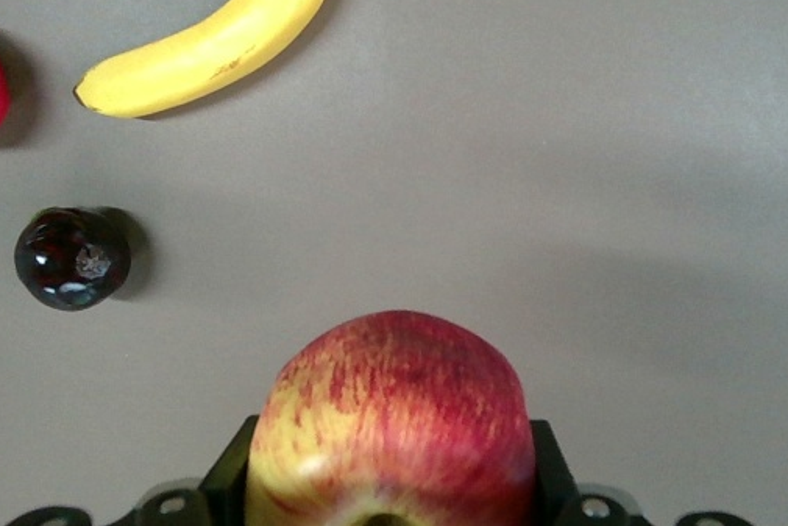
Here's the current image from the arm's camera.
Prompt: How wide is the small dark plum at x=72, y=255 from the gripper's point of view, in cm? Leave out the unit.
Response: 6.0

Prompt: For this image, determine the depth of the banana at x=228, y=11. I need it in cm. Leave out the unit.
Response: 32.7

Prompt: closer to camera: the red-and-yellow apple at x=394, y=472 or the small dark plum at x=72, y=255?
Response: red-and-yellow apple

